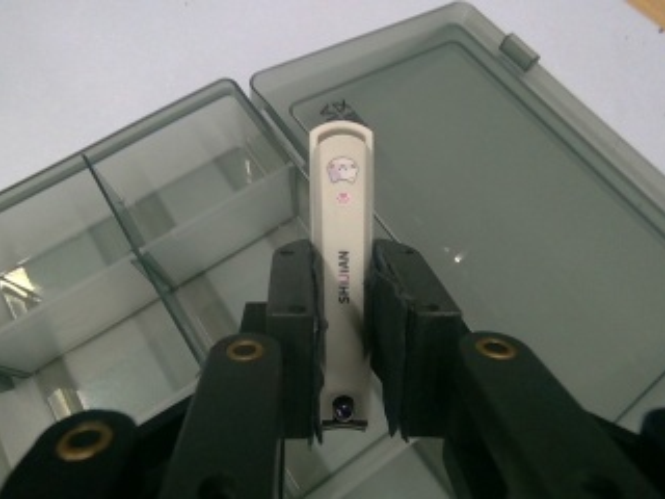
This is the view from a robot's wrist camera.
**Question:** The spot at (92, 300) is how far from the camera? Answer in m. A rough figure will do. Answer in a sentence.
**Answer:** From the viewpoint of this photo, the spot at (92, 300) is 0.15 m away.

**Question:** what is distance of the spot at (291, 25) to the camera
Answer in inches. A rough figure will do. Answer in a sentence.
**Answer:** The estimated depth of the spot at (291, 25) from the camera is 10 in.

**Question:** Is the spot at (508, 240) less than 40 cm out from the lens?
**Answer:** yes

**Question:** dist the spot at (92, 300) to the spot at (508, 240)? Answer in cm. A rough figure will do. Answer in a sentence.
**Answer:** Between the spot at (92, 300) and the spot at (508, 240), the distance is 17 cm.

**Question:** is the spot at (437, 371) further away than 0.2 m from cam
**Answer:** no

